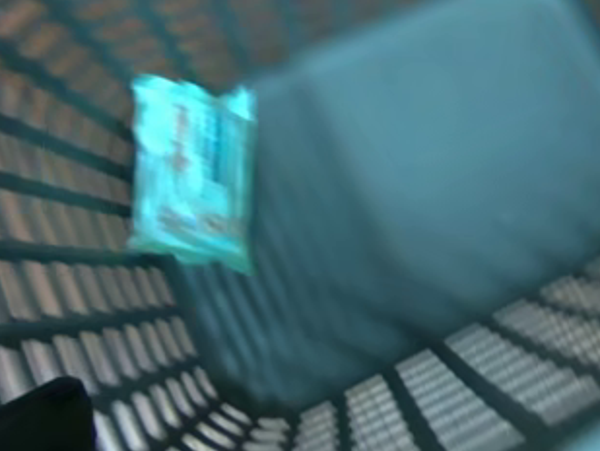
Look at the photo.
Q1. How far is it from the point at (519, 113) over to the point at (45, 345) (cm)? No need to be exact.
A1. approximately 34 centimetres

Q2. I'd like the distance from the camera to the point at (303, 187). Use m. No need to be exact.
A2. approximately 0.46 metres

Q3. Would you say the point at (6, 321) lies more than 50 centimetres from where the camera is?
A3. no

